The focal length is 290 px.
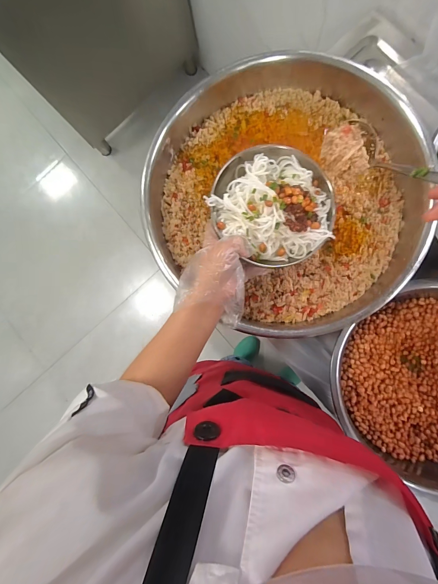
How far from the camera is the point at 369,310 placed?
0.438 m

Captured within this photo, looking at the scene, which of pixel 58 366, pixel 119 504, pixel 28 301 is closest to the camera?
pixel 119 504

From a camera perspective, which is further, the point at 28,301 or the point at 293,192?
the point at 28,301

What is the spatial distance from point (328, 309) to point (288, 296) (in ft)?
0.230

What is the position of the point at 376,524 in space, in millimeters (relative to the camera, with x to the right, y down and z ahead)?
(116, 172, 216)

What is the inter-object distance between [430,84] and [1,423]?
177.1cm

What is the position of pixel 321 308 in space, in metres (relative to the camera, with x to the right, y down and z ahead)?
(0.170, 0.027, 0.486)

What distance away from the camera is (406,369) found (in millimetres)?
580

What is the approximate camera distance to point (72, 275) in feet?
4.894

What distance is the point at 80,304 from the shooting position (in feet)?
4.860

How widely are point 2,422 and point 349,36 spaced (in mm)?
1744

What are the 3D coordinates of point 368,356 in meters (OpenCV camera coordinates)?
(0.283, 0.122, 0.555)

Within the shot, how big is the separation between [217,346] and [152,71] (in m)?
1.412

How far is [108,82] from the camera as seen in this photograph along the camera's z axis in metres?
1.355

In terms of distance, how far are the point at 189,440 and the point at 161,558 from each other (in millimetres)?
84

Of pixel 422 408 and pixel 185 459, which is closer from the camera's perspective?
pixel 185 459

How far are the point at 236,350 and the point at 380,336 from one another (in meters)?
0.828

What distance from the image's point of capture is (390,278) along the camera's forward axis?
473 millimetres

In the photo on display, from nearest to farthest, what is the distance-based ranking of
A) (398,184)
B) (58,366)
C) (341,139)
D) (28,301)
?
(341,139) → (398,184) → (58,366) → (28,301)

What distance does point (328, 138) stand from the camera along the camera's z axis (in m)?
0.353

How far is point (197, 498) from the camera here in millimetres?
201

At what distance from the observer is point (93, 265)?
4.918 feet

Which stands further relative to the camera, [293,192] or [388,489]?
[293,192]
